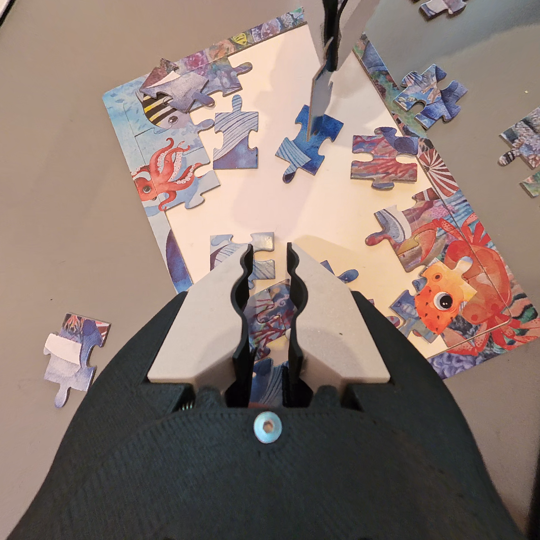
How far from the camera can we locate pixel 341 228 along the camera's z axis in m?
0.17

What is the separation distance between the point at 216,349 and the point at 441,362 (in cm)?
15.5

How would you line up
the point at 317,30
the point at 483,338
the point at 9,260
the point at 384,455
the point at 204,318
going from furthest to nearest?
the point at 9,260 → the point at 483,338 → the point at 317,30 → the point at 204,318 → the point at 384,455

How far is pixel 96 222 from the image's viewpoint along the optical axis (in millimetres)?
173

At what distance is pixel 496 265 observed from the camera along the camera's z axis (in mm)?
155

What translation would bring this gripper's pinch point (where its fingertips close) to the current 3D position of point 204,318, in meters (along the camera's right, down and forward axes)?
(-0.024, 0.033, -0.070)

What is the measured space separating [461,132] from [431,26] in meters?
0.09

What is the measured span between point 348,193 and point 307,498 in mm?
169

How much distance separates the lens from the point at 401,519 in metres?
0.04

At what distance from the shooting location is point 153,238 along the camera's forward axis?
17.0 centimetres

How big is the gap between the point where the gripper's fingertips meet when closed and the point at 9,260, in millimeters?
199

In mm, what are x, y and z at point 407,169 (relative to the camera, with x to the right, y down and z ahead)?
(100, -73, 165)

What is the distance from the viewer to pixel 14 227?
176 mm

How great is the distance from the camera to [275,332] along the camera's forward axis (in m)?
0.16

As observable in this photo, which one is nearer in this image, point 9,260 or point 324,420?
point 324,420

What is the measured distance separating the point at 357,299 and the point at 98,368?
0.18 m

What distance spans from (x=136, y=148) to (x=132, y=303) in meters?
0.12

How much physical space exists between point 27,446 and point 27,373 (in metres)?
0.05

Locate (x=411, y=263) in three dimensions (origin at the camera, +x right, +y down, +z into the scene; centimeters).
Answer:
(9.9, -0.5, 15.8)

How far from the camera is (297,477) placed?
42mm

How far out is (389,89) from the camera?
17.6cm

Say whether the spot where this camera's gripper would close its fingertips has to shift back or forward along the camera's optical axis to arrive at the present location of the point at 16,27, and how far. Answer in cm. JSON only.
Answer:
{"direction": "forward", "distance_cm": 4.9}

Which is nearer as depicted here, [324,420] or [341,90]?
[324,420]

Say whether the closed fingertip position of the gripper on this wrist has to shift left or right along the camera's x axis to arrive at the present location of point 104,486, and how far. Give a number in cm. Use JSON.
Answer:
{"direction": "left", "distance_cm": 3.0}

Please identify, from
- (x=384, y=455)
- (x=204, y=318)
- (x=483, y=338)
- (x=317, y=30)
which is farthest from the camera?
(x=483, y=338)

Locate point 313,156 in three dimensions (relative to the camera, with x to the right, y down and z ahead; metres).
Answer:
(0.033, -0.086, 0.171)

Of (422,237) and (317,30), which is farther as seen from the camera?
(422,237)
